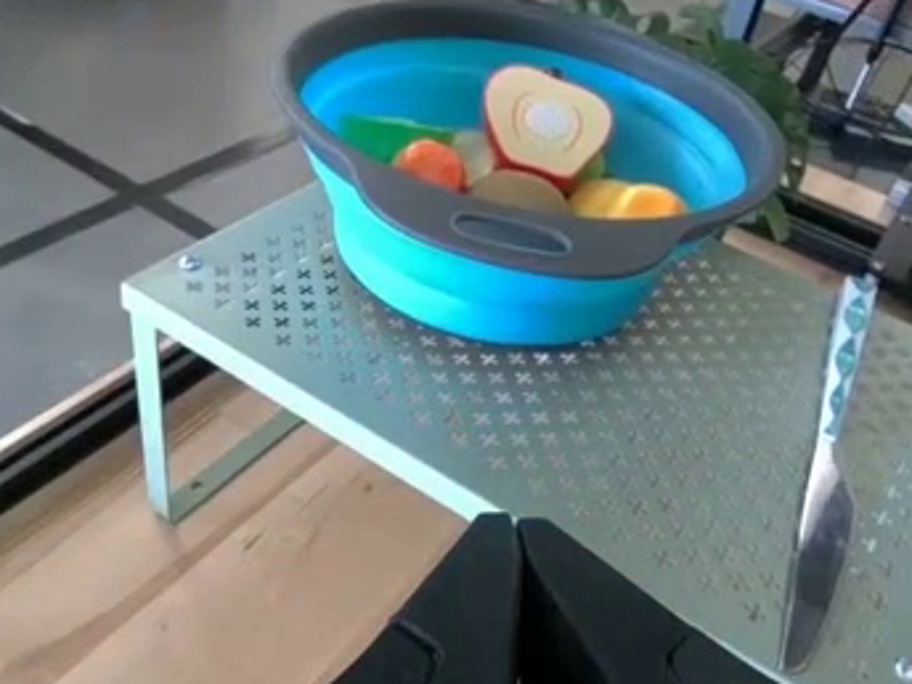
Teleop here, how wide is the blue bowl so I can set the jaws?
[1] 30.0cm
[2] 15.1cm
[2] 15.1cm
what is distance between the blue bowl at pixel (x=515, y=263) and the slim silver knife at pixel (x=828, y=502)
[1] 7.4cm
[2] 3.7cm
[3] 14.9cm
[3] 14.9cm
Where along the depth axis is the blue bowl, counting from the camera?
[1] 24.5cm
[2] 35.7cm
[1] 24.5cm
